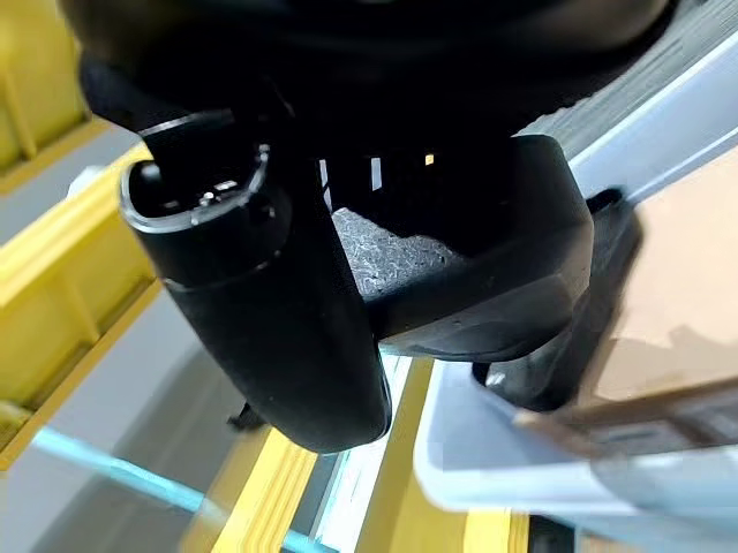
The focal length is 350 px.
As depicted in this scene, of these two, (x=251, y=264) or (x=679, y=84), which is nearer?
(x=251, y=264)

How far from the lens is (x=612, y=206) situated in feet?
1.364

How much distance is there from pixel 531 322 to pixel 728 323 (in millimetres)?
331

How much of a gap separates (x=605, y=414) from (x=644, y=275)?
15.5 centimetres

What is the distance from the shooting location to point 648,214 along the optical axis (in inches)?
16.21

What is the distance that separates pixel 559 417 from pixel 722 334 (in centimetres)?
16.1

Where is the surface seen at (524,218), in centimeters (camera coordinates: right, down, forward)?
(3.2, -1.3, 7.1)

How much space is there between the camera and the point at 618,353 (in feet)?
1.154

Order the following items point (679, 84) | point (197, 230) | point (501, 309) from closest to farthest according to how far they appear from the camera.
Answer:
point (197, 230)
point (501, 309)
point (679, 84)

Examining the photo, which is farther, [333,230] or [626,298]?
[626,298]

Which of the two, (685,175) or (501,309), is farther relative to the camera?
(685,175)

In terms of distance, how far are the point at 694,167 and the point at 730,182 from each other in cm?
4.9

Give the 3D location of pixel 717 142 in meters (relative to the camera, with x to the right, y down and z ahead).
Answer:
(0.379, -0.152, 0.371)

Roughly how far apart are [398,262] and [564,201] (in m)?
0.037

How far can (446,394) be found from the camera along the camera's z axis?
17.03 inches

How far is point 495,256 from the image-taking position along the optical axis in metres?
0.071

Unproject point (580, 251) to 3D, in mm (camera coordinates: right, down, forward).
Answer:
(45, -7, 73)

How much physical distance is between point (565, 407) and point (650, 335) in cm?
10.7

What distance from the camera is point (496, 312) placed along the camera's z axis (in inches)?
3.05

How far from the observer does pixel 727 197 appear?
0.343m

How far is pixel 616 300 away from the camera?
1.246 feet

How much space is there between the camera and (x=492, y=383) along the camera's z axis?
0.412 metres

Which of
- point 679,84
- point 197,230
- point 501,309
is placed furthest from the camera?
point 679,84
